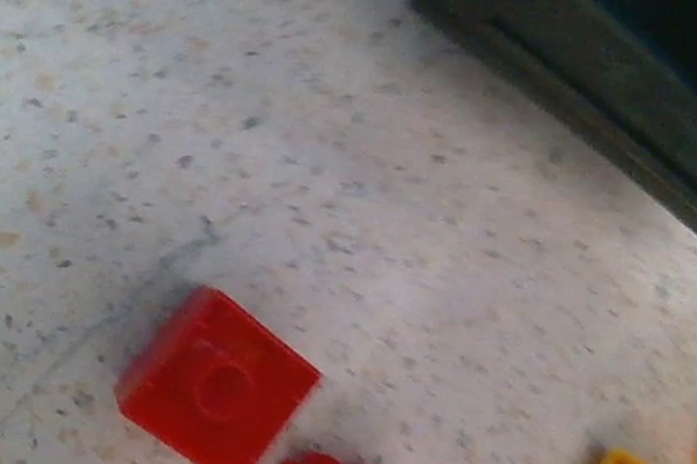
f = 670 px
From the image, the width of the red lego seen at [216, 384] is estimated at 1.4 in.
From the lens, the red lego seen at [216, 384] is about 5.6 in away.
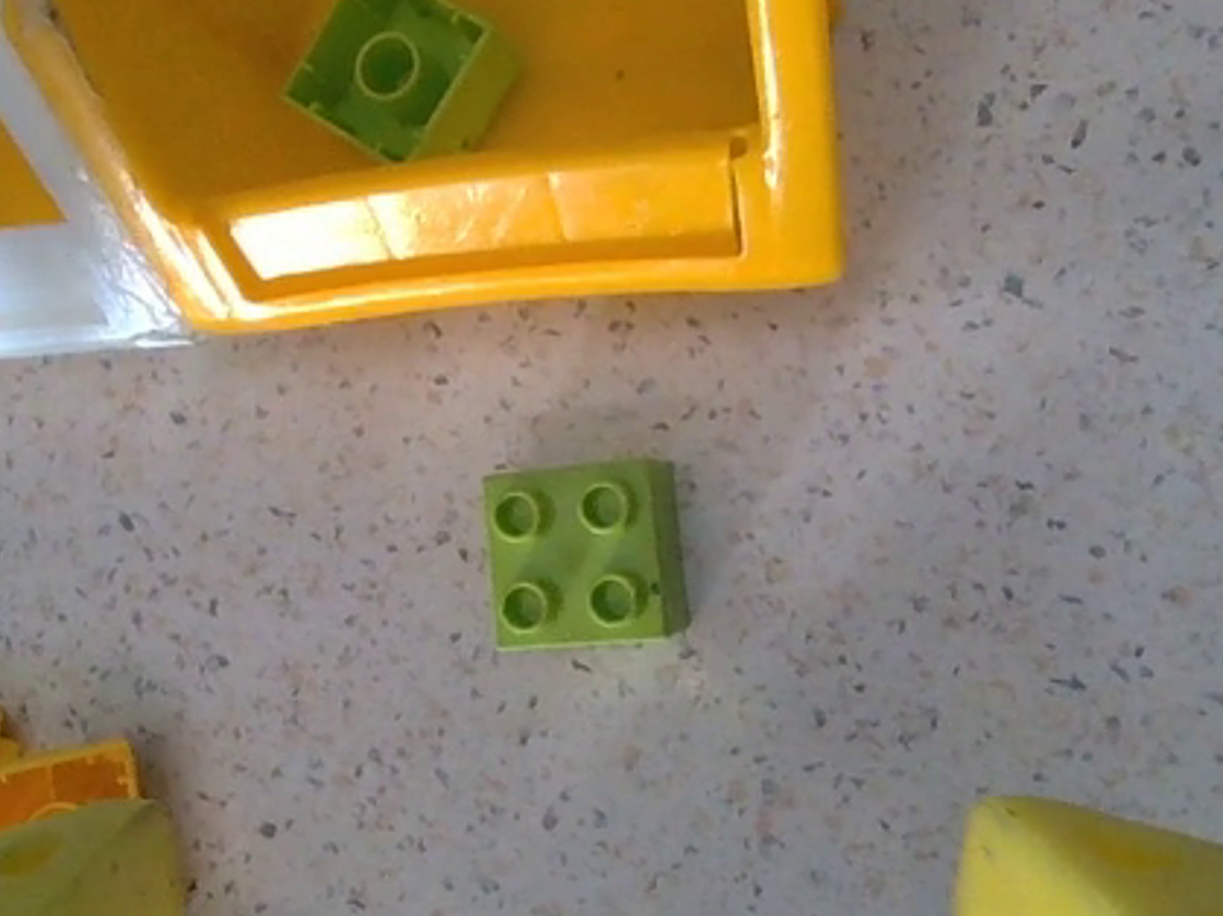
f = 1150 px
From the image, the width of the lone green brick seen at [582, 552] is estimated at 1.3 in.
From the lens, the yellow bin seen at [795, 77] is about 6.1 in away.
